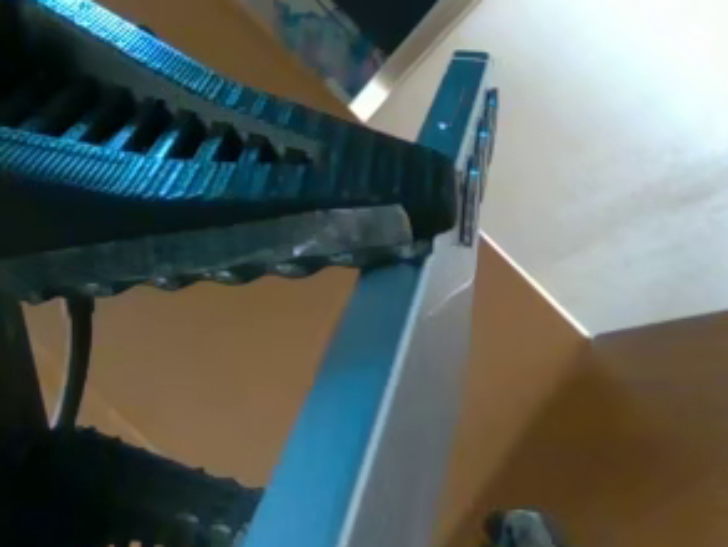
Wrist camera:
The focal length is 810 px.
Seen from the camera, the surface at [545, 359] lies at a depth of 90.7 cm.
The depth of the surface at [267, 339] is 80.2 cm.
The z-distance from the camera to the surface at [662, 341] is 78.3 cm.
From the camera's viewpoint, the farther of the surface at [383, 369] and the surface at [58, 498] is the surface at [58, 498].
Of the surface at [200, 137] and the surface at [607, 473], the more remote from the camera is the surface at [607, 473].
The distance from the surface at [58, 498] to the surface at [607, 473] is 60.7 cm.
